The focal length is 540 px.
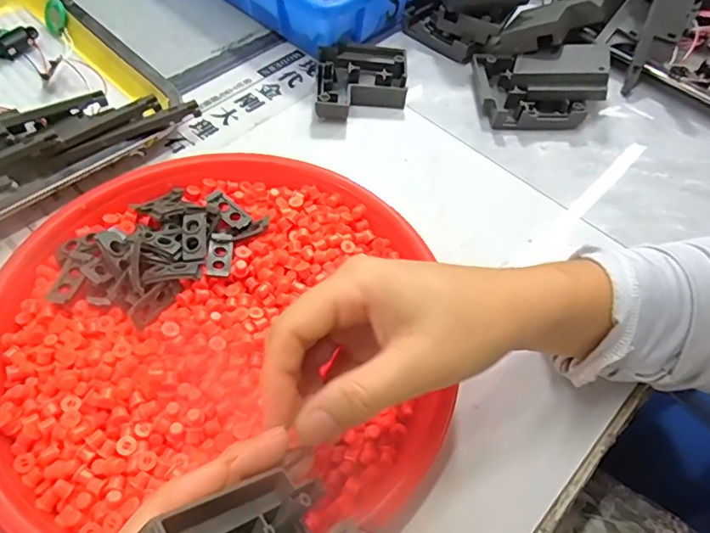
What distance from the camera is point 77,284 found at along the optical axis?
0.302 metres

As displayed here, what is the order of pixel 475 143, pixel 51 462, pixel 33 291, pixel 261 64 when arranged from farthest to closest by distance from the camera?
pixel 261 64
pixel 475 143
pixel 33 291
pixel 51 462

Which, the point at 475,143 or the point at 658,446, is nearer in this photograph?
the point at 475,143

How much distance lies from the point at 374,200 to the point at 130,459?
203 mm

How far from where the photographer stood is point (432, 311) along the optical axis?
20.9cm

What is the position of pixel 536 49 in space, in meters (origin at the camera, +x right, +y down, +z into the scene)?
(0.156, -0.186, 0.460)

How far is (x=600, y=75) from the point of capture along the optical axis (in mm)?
427

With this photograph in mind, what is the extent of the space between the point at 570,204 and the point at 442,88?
15.7 centimetres

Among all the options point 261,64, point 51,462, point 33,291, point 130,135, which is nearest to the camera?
point 51,462

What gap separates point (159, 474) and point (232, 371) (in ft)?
0.192

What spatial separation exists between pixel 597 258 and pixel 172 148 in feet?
1.011

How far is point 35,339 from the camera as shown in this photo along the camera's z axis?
0.943ft

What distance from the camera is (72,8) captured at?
0.473m

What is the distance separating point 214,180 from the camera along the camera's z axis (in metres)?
0.364

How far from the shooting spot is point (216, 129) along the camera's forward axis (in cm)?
42.5

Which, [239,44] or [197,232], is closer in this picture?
[197,232]

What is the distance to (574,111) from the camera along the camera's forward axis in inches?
17.21

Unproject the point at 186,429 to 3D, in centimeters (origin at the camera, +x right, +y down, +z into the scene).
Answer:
(-8.3, 8.1, 26.5)

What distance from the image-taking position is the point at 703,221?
1.313 ft

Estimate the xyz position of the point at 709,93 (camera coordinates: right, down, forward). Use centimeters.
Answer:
(30.3, -14.8, 45.8)

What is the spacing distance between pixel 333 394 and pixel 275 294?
120 mm

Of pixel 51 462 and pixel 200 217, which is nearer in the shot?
pixel 51 462

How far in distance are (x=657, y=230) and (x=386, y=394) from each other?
11.63 inches
